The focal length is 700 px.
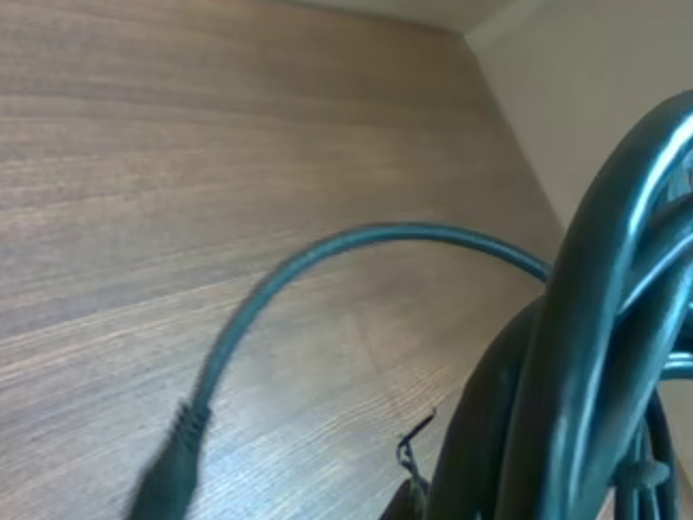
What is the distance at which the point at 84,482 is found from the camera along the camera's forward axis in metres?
0.359

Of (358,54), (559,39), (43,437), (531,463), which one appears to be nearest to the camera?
(531,463)

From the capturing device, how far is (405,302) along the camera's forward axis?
59.5 centimetres

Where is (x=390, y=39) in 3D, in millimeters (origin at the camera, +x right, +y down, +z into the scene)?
(51, -244, 778)

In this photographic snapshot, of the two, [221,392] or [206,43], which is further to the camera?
[206,43]

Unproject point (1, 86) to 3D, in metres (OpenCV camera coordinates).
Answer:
(-0.187, -0.095, 0.424)

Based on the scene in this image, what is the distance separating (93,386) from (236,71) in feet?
0.934

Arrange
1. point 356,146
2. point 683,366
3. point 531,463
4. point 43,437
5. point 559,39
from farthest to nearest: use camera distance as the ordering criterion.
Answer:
point 559,39
point 356,146
point 43,437
point 683,366
point 531,463

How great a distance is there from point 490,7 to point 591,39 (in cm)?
13.5

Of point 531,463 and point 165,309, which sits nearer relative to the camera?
point 531,463

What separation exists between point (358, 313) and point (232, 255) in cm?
11.4

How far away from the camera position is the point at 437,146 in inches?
29.64

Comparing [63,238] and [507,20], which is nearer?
[63,238]

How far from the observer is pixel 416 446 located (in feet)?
1.726

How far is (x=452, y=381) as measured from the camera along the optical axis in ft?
1.947

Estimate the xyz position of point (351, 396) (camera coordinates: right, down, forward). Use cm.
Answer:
(0.5, 9.8, 50.4)

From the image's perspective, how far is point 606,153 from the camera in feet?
2.810

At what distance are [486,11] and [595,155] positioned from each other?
0.232 metres

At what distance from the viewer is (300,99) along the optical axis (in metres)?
0.615

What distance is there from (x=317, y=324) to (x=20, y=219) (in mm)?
199

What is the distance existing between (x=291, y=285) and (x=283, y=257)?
0.022 m

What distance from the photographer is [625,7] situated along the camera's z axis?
0.806 metres

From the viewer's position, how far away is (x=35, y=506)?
34.1cm
